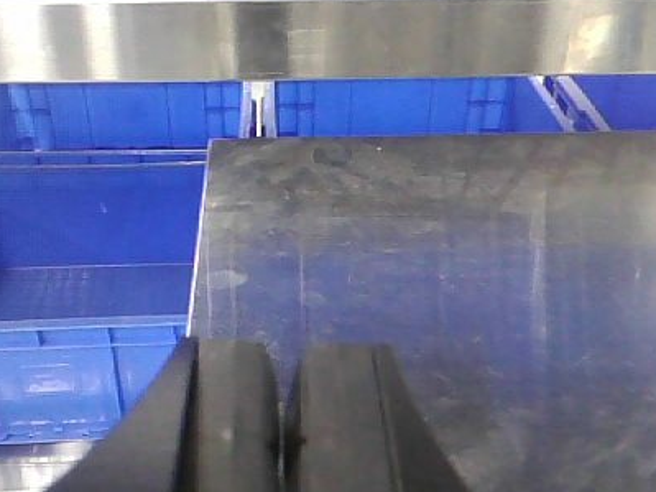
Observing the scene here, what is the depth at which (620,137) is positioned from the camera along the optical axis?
2.004 feet

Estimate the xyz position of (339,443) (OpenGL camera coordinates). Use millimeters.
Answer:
(1, -22, -91)

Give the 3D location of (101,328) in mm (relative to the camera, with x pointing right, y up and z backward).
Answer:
(-237, -86, -833)

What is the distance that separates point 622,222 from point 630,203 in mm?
27

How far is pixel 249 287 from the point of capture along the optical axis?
0.453 m

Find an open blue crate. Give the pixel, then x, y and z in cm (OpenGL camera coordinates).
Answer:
(18, 305), at (-46.4, -8.9, -119.0)

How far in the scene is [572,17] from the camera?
22.29 inches

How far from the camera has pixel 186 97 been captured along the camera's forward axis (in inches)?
59.42

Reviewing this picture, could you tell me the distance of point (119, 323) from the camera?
0.832 meters

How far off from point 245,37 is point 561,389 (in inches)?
12.37

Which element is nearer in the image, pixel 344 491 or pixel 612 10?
pixel 344 491

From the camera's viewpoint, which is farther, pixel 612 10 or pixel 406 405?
pixel 612 10

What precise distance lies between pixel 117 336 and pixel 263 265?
16.92 inches

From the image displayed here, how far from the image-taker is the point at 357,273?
18.46 inches

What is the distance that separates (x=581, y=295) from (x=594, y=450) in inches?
4.35

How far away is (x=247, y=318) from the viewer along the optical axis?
0.431 metres

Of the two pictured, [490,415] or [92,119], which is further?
[92,119]

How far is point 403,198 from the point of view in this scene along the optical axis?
535 millimetres
